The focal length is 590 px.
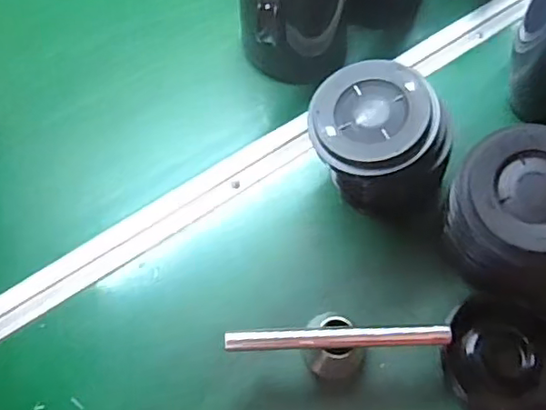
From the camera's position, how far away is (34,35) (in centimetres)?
76.6

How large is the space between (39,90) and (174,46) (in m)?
0.174

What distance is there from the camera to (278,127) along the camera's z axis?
695 mm

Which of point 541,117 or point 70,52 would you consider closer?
point 541,117

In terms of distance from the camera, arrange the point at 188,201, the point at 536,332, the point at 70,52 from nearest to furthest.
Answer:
the point at 536,332 → the point at 188,201 → the point at 70,52

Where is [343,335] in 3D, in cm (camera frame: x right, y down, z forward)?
(6.4, 11.7, 53.9)

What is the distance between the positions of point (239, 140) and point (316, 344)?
27.3cm

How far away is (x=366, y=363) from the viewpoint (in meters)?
0.585

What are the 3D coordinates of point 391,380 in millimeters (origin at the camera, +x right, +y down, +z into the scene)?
(114, 169, 579)

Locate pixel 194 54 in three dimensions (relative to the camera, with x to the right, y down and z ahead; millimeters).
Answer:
(-98, -189, 733)

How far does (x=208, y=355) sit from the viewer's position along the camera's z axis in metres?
0.596

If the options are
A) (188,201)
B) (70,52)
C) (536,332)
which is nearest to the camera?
(536,332)

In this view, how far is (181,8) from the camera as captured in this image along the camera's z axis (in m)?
0.762

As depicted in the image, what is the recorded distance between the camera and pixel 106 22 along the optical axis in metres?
0.776

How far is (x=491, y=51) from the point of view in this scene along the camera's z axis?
2.426 ft

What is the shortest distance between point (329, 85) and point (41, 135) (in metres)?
0.354

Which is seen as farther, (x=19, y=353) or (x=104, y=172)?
(x=104, y=172)

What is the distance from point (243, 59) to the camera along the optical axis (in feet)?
2.370

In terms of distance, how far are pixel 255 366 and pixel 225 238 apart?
13.5cm

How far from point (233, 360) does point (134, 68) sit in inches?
14.92

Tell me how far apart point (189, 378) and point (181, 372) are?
0.40 inches

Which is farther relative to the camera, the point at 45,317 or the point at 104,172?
the point at 104,172

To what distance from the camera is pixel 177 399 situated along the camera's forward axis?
58.1 cm
